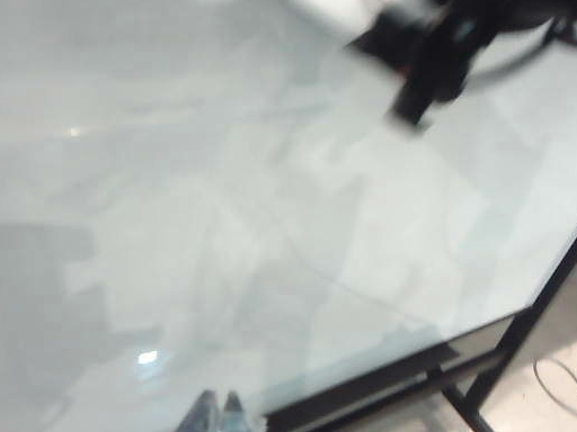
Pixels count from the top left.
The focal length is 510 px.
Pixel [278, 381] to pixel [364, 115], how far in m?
0.40 m
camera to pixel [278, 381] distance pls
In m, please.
0.69 m
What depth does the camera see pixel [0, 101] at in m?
0.30 m
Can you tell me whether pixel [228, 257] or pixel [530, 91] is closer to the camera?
Pixel [228, 257]
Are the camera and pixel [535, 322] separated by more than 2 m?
No
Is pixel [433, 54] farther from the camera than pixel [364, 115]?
No
